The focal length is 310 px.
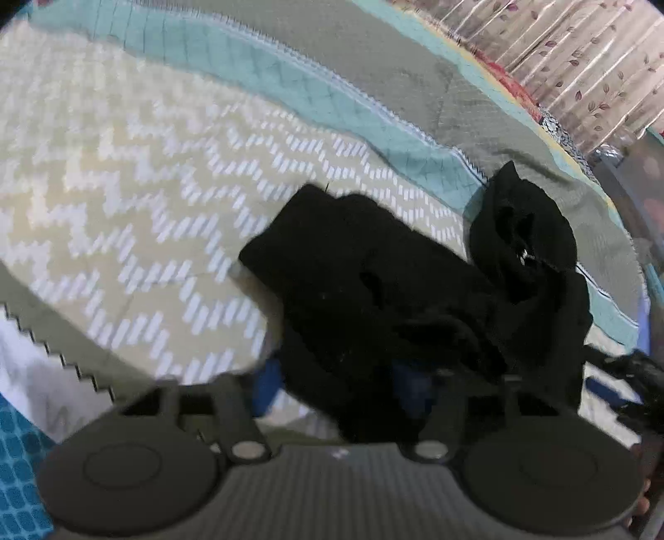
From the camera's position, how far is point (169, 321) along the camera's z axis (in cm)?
12.8

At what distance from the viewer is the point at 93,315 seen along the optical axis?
0.11m

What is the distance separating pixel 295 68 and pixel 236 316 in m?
0.28

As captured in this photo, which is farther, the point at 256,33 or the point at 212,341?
the point at 256,33

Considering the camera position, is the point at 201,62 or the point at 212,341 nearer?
the point at 212,341

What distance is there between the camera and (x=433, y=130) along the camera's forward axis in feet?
1.11

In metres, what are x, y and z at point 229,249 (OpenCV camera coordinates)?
(-0.061, -0.019, 0.162)

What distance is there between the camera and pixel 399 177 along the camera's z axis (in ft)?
0.95

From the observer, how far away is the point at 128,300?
4.73 inches

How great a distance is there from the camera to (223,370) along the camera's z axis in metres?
0.13

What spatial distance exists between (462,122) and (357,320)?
1.205 ft

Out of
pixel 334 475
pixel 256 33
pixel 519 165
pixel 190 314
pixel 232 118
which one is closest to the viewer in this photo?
pixel 334 475

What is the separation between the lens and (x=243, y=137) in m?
0.21

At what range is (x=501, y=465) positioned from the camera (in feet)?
0.16

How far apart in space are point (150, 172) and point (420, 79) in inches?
14.67

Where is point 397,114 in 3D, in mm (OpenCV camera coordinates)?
(68, -198, 318)

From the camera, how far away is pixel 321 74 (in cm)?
28.7

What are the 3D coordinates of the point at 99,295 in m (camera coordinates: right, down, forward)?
(-0.112, 0.005, 0.112)

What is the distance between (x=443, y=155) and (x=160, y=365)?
34.4cm

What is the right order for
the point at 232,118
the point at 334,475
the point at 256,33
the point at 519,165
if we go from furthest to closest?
the point at 519,165, the point at 256,33, the point at 232,118, the point at 334,475

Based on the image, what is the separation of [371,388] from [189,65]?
0.34m

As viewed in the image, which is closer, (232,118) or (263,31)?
(232,118)

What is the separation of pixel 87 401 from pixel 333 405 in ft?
0.38
